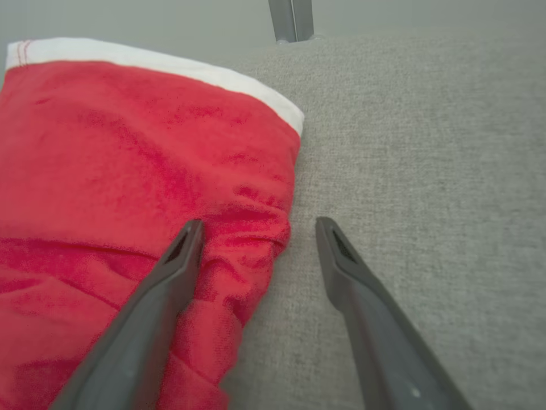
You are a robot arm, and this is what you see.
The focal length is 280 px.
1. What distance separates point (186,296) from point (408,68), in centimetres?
The vector from point (186,296) to point (408,68) has a length of 17.6cm.
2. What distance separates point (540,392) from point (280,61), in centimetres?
The vector from point (540,392) to point (280,61) has a length of 21.9cm.
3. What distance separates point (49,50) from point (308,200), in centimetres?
The vector from point (49,50) to point (308,200) has a length of 14.7cm.
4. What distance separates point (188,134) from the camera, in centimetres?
Point (188,134) lies at roughly 11.4cm from the camera.
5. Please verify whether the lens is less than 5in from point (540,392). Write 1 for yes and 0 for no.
1
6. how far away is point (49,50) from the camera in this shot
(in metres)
In camera coordinates, point (49,50) has a depth of 0.126m.
